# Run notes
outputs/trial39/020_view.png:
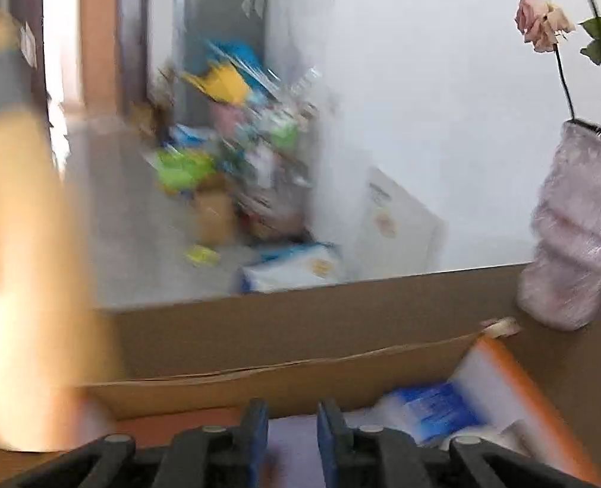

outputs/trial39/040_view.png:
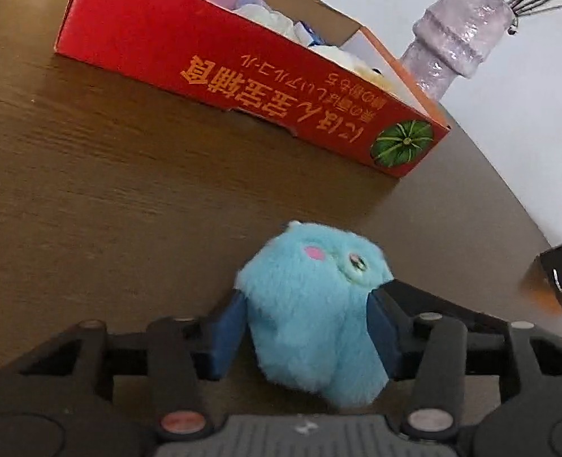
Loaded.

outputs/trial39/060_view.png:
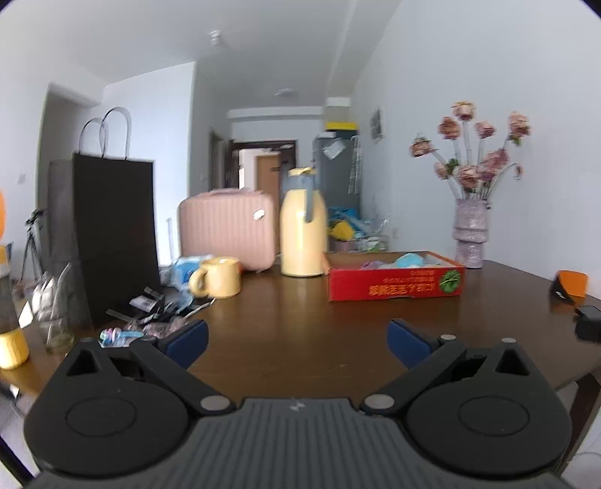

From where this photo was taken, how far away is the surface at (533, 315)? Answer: Approx. 0.42 metres
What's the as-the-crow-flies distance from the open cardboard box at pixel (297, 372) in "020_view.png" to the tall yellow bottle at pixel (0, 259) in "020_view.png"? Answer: Approx. 0.22 metres
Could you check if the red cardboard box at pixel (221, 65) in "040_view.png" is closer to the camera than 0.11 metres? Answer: No
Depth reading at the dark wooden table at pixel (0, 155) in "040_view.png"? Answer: Approx. 0.16 metres
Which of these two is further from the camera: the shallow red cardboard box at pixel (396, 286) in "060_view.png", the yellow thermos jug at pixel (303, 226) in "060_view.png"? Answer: The yellow thermos jug
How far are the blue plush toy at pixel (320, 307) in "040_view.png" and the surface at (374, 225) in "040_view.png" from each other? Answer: Approx. 0.17 metres
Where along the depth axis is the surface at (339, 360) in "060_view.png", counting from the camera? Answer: Approx. 0.36 metres
